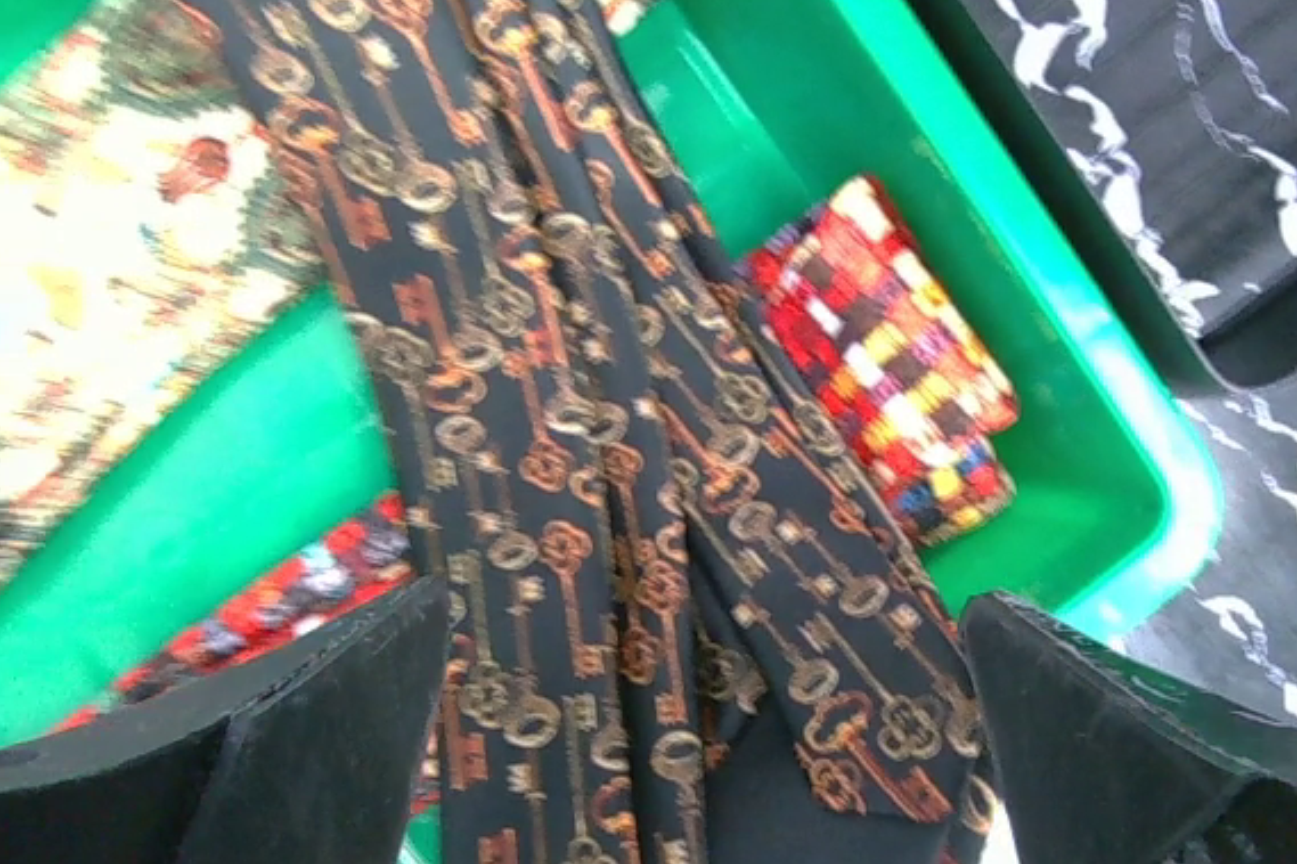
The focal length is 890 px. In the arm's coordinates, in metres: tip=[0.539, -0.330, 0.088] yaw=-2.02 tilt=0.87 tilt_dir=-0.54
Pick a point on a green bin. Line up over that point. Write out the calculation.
Green bin: at (789, 74)
Going straight down, the gripper lands at: (696, 589)
Gap right in the picture ~ 0.018 m
Gap up in the picture ~ 0.106 m
Picture right, in the arm's axes = (cos(yaw), sin(yaw)) = (cos(-2.02), sin(-2.02)) = (-0.434, -0.901)
Picture up, in the arm's axes = (-sin(yaw), cos(yaw)) = (0.901, -0.434)
Move = gap right * picture right + gap up * picture up = 0.018 * (-0.434, -0.901) + 0.106 * (0.901, -0.434) = (0.088, -0.062) m
Goal = tip + move = (0.539, -0.330) + (0.088, -0.062) = (0.627, -0.392) m
Distance to move = sqrt(0.088**2 + (-0.062)**2) = 0.108 m
Lined up before moving (within 0.02 m)? 0.108 >= 0.02, so no
